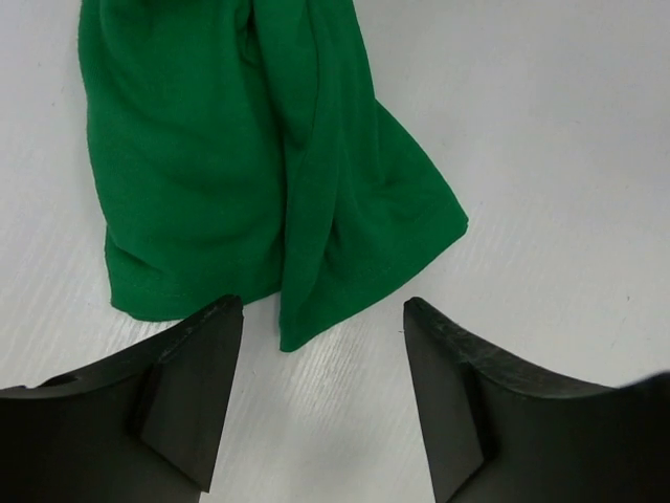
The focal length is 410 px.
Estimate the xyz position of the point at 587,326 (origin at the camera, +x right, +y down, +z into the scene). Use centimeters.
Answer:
(15.1, 4.1, 24.5)

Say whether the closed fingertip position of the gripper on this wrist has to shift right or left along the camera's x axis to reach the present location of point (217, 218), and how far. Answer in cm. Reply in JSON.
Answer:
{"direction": "left", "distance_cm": 4.4}

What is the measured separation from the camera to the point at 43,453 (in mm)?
55

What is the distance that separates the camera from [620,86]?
0.781ft

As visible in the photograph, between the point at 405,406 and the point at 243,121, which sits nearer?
the point at 243,121

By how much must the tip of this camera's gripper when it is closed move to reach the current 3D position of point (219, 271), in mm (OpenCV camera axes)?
(-45, -10, 27)

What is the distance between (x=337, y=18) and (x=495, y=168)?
0.370 feet

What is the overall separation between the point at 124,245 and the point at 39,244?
0.04m

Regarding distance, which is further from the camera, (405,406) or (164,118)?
(405,406)

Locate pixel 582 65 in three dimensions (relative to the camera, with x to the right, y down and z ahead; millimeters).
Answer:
(139, -109, 231)

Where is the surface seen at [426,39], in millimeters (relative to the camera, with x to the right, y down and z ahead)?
(45, -111, 207)

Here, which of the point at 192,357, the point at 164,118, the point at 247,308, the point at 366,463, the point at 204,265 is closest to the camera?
the point at 192,357

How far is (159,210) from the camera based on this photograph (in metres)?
0.16

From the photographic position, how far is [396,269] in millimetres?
203

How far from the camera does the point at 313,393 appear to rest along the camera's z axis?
0.21 meters

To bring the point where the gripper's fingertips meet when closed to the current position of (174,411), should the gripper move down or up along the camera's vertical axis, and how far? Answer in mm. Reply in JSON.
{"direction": "down", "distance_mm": 18}

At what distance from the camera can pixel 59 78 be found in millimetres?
169

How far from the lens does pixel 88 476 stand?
0.06m

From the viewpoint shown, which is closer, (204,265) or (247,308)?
(204,265)

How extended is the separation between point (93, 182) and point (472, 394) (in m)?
0.17

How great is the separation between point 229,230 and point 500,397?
0.13 meters

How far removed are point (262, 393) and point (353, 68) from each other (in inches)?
6.15

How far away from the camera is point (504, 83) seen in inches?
8.64

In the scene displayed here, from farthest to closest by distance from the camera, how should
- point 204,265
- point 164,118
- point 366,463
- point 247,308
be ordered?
point 366,463 → point 247,308 → point 204,265 → point 164,118

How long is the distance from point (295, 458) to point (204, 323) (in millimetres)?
126

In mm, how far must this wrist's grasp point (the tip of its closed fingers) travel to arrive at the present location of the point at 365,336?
69

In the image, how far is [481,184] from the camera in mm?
220
